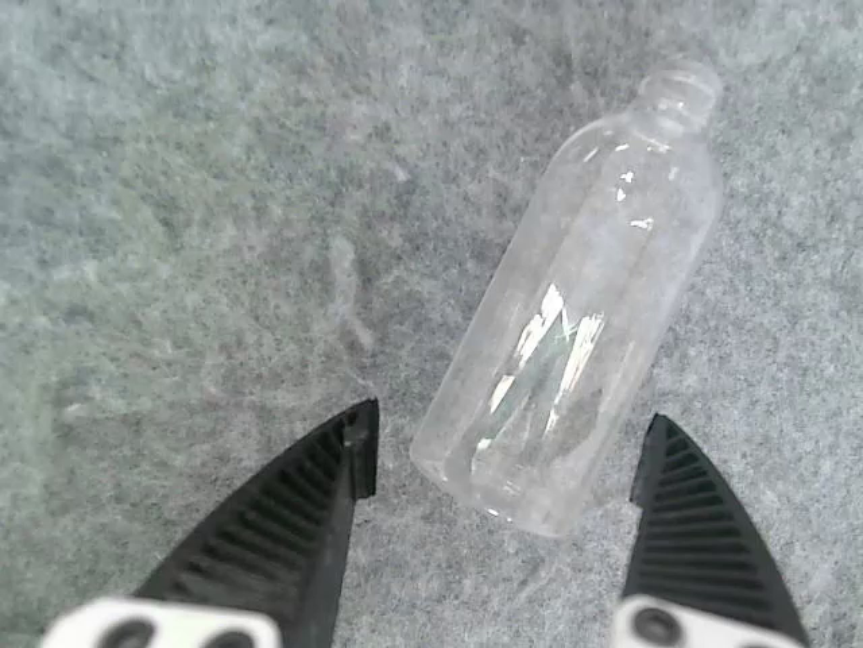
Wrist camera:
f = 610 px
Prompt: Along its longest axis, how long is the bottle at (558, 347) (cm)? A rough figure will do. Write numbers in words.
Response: fourteen centimetres

